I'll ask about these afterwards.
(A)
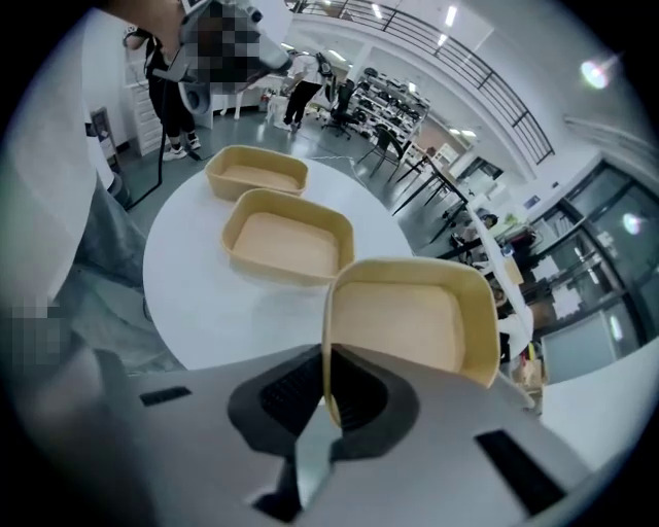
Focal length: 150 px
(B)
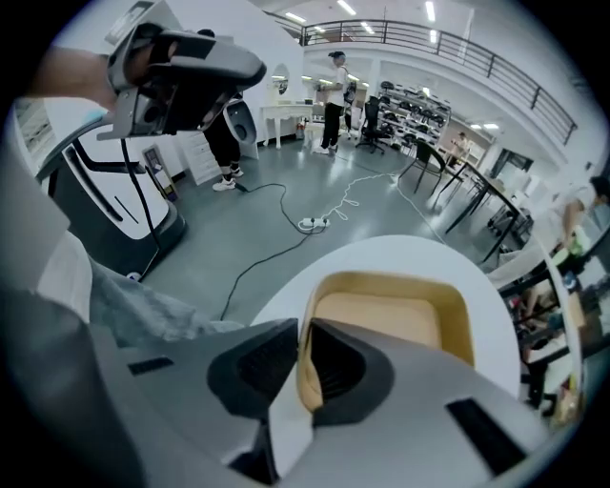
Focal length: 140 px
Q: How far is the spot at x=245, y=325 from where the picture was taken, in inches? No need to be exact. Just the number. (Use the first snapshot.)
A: 6
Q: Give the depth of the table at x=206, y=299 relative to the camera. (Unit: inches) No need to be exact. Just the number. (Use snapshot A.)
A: 6
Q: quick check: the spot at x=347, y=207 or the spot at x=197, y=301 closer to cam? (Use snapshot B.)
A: spot at x=197, y=301
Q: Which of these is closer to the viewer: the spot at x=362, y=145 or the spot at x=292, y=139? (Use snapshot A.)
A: spot at x=292, y=139
